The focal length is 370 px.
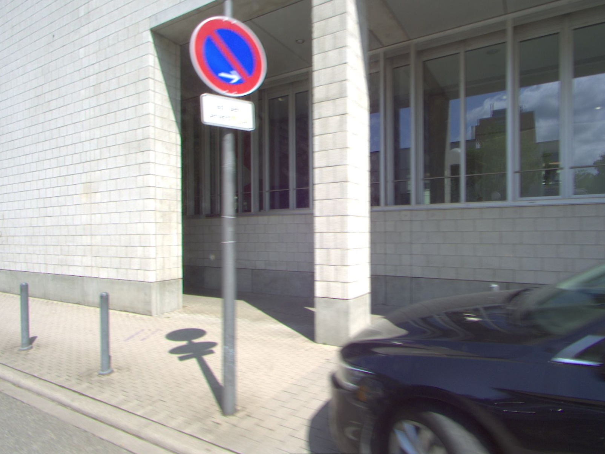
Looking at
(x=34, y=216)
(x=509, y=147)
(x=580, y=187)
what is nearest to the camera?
(x=509, y=147)

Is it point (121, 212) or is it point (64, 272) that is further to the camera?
point (64, 272)

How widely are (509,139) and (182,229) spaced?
6.57 meters

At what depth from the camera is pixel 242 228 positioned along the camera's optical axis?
893 cm

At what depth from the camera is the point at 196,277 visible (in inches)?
385

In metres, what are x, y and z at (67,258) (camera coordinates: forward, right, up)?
(8.12, -4.90, -0.65)

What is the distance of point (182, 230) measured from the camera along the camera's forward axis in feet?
23.3

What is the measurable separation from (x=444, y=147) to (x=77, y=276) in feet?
28.9

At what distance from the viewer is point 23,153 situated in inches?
364

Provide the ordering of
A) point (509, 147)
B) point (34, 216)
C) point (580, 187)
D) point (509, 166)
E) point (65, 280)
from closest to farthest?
point (509, 147) < point (580, 187) < point (509, 166) < point (65, 280) < point (34, 216)

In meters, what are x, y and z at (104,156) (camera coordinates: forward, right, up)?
(7.39, -3.76, 1.29)

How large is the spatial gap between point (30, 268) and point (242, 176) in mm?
5246

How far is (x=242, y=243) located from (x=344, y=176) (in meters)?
4.86

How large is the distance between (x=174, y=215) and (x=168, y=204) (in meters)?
0.21

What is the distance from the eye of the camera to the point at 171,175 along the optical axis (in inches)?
273

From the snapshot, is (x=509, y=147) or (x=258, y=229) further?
(x=258, y=229)

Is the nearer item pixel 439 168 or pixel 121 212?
pixel 121 212

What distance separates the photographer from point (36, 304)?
7.72 meters

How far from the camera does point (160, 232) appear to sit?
6.76m

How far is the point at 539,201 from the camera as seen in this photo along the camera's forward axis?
18.4 ft

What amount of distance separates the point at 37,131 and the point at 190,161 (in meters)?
3.29

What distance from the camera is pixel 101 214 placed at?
7.46 metres

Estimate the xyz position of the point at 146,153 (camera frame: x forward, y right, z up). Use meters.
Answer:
(6.67, -2.69, 1.23)
